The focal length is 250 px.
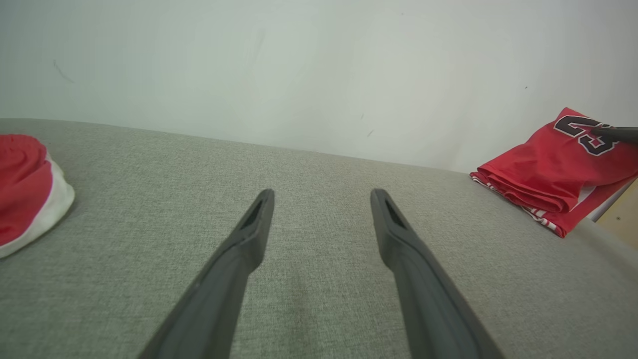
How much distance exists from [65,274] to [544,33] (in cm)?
83.6

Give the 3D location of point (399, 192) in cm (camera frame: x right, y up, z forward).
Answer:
(10.3, -2.7, 29.9)

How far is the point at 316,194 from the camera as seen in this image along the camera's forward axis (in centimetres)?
24.7

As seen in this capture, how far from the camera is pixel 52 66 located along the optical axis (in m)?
0.359

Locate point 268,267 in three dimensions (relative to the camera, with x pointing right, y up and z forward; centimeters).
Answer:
(-3.1, -6.3, 15.9)

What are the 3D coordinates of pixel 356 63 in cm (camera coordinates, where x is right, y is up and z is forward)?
(7.8, 20.5, 46.5)

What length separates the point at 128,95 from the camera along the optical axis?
40.3 centimetres

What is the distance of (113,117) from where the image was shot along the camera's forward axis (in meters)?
0.413

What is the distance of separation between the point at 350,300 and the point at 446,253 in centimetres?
11.5

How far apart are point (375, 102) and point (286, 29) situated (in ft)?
0.735

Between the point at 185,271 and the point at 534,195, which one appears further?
the point at 534,195

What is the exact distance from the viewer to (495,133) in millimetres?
623

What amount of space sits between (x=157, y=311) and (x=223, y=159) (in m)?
0.173

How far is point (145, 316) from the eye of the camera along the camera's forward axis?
4.66 inches

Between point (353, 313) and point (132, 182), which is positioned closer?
point (353, 313)

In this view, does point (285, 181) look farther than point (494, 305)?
Yes

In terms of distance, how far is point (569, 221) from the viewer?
32.5cm

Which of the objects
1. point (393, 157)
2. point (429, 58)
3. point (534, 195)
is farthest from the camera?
point (393, 157)

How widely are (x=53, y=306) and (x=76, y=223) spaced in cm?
6.0

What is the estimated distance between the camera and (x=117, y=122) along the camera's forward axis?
0.418 m

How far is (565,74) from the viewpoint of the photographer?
0.575m

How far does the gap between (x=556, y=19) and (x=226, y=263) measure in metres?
0.795

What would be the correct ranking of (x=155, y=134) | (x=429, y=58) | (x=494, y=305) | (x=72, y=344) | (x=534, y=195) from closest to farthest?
(x=72, y=344), (x=494, y=305), (x=155, y=134), (x=534, y=195), (x=429, y=58)
